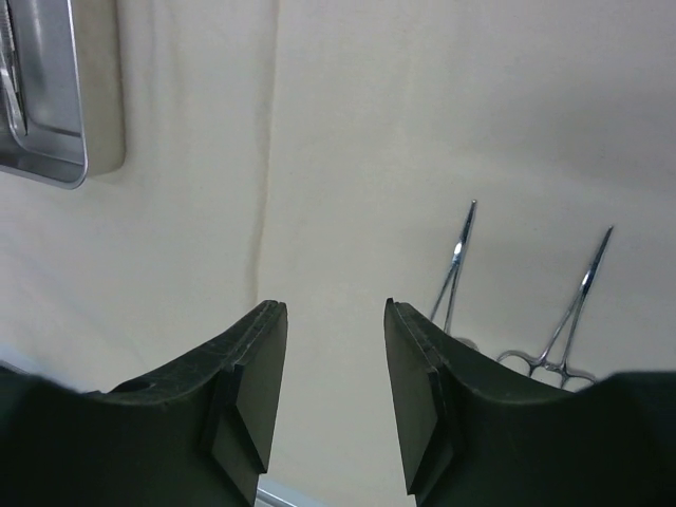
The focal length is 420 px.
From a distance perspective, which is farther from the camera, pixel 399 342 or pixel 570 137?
pixel 570 137

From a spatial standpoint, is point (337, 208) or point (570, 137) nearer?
point (570, 137)

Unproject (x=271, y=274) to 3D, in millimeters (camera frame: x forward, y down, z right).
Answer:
(332, 17, -51)

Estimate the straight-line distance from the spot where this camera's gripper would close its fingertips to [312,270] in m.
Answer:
0.169

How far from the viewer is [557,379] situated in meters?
0.274

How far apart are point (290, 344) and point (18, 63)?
344 millimetres

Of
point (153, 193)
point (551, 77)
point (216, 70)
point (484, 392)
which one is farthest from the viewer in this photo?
point (153, 193)

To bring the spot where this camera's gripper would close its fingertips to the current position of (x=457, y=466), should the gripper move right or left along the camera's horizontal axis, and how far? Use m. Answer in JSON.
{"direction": "right", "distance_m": 0.022}

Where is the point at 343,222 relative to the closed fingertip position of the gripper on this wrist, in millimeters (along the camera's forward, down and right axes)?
(146, -40, 9)

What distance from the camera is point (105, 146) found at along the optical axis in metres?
0.329

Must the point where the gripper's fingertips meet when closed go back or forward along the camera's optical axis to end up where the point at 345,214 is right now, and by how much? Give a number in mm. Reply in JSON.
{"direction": "forward", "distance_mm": 144}

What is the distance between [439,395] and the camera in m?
0.075

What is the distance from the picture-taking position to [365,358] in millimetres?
325

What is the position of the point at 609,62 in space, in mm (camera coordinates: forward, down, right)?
(212, -98, 141)

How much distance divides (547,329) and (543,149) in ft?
0.374

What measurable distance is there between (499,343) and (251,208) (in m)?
0.203

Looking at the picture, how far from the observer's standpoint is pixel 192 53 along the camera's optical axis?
0.297m

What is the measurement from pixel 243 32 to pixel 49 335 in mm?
418

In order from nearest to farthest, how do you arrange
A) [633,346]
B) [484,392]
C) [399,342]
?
[484,392] < [399,342] < [633,346]

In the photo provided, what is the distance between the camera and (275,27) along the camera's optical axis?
0.886ft

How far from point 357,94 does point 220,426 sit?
0.770 feet

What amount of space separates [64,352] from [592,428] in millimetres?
565

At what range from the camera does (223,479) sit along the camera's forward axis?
0.242 feet

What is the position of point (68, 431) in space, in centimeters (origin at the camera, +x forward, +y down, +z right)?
(3.7, 1.6, -2.4)

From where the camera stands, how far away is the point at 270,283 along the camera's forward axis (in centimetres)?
33.5

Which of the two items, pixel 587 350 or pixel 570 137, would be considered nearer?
pixel 570 137

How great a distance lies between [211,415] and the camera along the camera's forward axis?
2.66 inches
